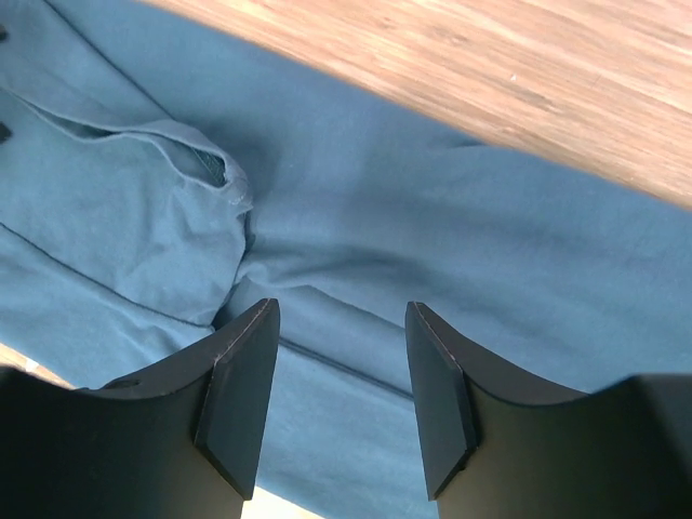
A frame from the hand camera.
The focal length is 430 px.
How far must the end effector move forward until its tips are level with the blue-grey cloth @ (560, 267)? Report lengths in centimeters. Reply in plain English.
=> Counting only the direction the gripper points, the blue-grey cloth @ (560, 267) is ahead of the jaw tips by 4.7 cm.
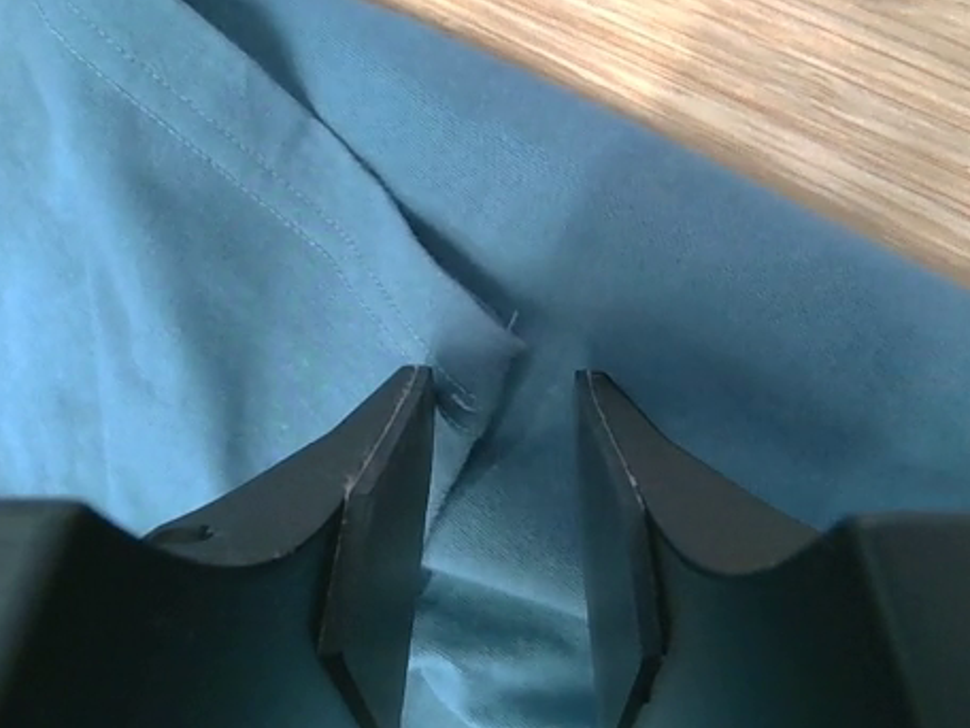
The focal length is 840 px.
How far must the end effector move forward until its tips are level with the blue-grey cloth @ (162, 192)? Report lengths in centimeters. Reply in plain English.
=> Counting only the direction the gripper points, the blue-grey cloth @ (162, 192) is ahead of the jaw tips by 5.3 cm.
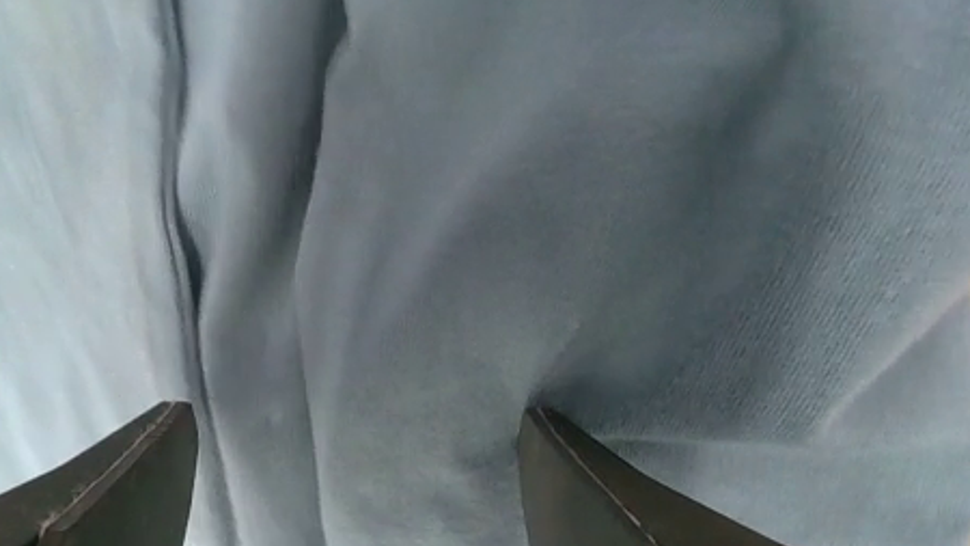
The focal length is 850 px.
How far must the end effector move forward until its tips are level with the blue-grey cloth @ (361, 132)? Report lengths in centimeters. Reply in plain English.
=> Counting only the direction the gripper points, the blue-grey cloth @ (361, 132) is ahead of the jaw tips by 2.6 cm.
